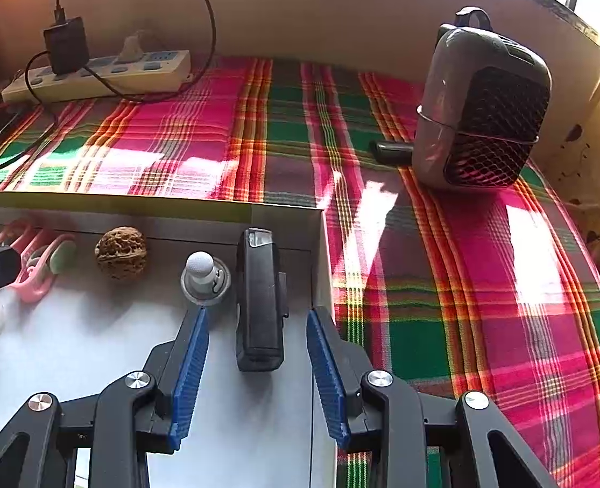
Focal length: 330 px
What's the z-distance of pixel (3, 99) from the camera in cm? No need to be exact.
around 27 cm
Give the pixel coordinates of the walnut.
(121, 253)
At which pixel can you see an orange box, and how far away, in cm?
This image doesn't seem to have an orange box in it.
